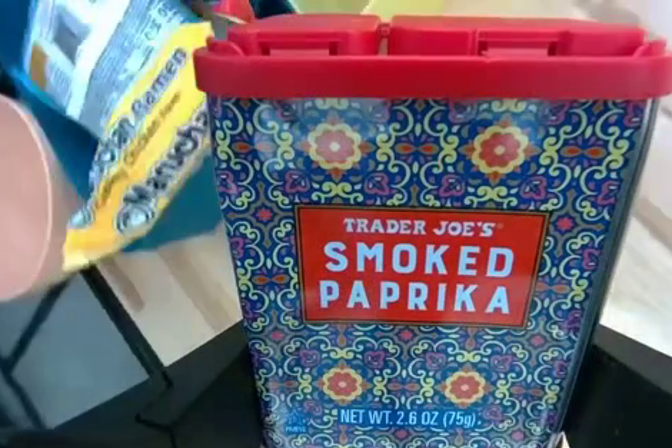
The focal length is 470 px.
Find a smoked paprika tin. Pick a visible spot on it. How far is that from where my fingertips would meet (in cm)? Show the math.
Where the fingertips would meet: at (417, 332), depth ≈ 10.9 cm
Smoked paprika tin: at (429, 140), depth ≈ 6.1 cm
Ahead = object depth − fingertip depth = 6.1 − 10.9 = -4.8 cm
Right of the fingertips ≈ -0.3 cm
Down from the fingertips ≈ -3.3 cm
Straight-line distance = √(ahead² + right² + down²) = √((-4.8)² + (-0.3)² + (-3.3)²) = 5.8 cm
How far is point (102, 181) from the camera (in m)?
0.23
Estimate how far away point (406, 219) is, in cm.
6.8
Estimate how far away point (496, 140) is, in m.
0.06
